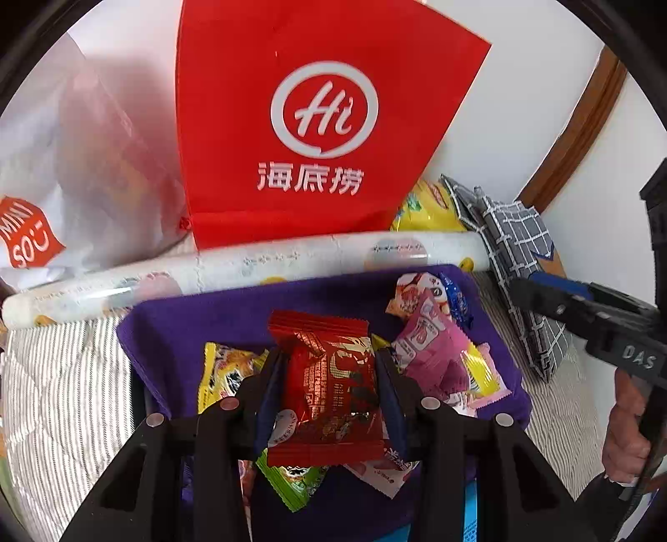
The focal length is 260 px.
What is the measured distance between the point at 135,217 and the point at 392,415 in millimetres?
243

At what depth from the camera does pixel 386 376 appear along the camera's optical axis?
0.314 ft

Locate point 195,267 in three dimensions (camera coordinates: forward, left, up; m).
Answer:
(0.186, 0.107, 0.018)

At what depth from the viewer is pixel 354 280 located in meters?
0.230

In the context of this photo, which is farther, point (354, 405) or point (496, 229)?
point (496, 229)

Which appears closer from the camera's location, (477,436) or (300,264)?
(477,436)

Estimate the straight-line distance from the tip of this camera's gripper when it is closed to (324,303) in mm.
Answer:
98

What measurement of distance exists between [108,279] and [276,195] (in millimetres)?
170

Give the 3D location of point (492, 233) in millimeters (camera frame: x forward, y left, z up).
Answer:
(300, -229, 79)

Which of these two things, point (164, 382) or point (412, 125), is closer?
point (164, 382)

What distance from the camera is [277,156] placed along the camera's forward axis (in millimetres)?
185

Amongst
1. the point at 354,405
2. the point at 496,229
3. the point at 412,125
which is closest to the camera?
the point at 354,405

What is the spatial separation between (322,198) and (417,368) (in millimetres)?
171

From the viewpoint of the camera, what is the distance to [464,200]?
0.349 m

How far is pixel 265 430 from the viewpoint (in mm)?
76

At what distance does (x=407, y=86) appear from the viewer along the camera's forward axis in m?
0.146

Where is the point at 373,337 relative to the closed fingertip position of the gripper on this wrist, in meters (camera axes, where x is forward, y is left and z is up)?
(0.076, -0.037, -0.004)

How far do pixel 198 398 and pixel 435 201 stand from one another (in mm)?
369

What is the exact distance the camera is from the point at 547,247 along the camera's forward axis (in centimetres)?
37.3

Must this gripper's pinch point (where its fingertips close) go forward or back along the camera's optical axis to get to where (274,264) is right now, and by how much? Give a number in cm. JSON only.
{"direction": "forward", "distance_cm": 7.9}

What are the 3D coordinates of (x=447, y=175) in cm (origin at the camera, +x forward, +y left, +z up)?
(38.9, -21.0, 20.3)

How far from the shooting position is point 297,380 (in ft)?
0.320

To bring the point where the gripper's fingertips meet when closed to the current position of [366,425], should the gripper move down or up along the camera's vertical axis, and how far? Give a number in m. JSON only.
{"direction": "down", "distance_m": 0.021}

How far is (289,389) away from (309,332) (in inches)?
1.03

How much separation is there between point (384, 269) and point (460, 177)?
310mm

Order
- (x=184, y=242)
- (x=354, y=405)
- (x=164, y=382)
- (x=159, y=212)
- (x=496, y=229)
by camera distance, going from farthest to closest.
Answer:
(x=496, y=229)
(x=184, y=242)
(x=159, y=212)
(x=164, y=382)
(x=354, y=405)

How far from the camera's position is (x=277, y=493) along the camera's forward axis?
0.124 m
